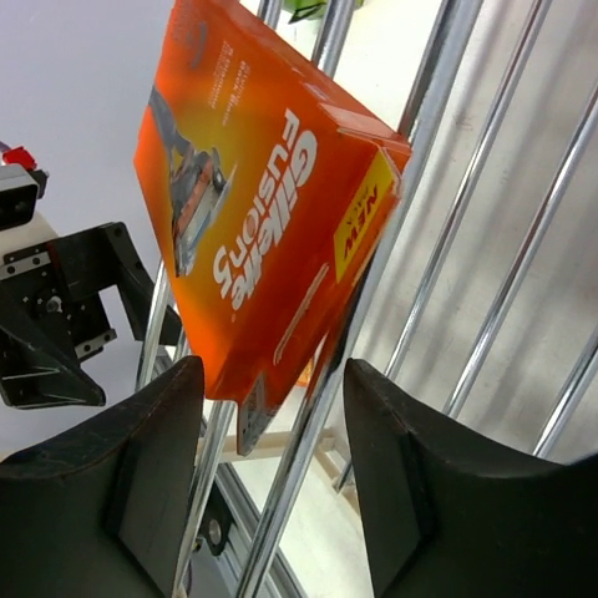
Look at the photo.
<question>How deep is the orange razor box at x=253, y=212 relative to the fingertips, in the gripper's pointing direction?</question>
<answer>1.0 in along the approach axis.</answer>
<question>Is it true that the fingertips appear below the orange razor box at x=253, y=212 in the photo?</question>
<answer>Yes.</answer>
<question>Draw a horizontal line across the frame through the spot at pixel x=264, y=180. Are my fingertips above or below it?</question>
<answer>The fingertips appear below the spot at pixel x=264, y=180 in the frame.</answer>
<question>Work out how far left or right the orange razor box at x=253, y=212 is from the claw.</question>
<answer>Maybe 0.1 in to the left.</answer>
